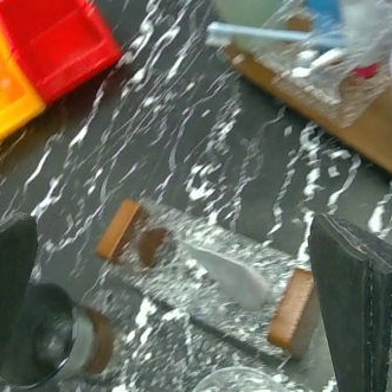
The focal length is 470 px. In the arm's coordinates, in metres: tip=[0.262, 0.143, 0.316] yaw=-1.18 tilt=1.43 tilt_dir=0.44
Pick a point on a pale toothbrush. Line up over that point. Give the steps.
Pale toothbrush: at (256, 36)
Where the gripper would land: (290, 344)
Offset right in the picture ≈ 0.009 m (measured parallel to the ground, though from here the point appears left of the landing spot)
Offset up in the picture ≈ 0.250 m
Picture right, in the arm's axes = (cos(yaw), sin(yaw)) = (cos(-1.18), sin(-1.18)) = (0.381, -0.925)
Picture up, in the arm's axes = (-sin(yaw), cos(yaw)) = (0.925, 0.381)
Move = offset right × picture right + offset up × picture up = 0.009 × (0.381, -0.925) + 0.250 × (0.925, 0.381) = (0.235, 0.087) m
New position = tip + move = (0.262, 0.143) + (0.235, 0.087) = (0.497, 0.230) m
Distance to move = √(0.235² + 0.087²) = 0.251 m
Lined up to begin with (within 0.02 m)? 0.251 ≥ 0.02, so no
